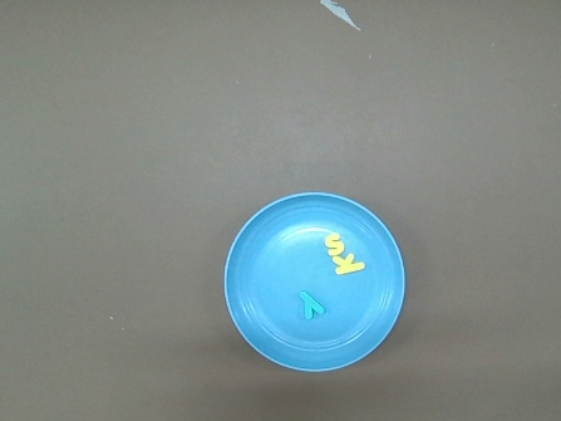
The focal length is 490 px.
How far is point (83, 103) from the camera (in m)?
0.536
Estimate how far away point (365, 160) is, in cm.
54.3
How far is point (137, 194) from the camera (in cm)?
54.4
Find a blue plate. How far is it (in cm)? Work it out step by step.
Location: (313, 263)
Opposite edges: (251, 218), (378, 345)
Size in pixels = √((378 − 251)² + (345 − 218)²) = 180 px
Actual size ≈ 19.6 cm
Distance = focal length × actual size ÷ size in pixels = 490 × 19.6 ÷ 180 = 53.4 cm
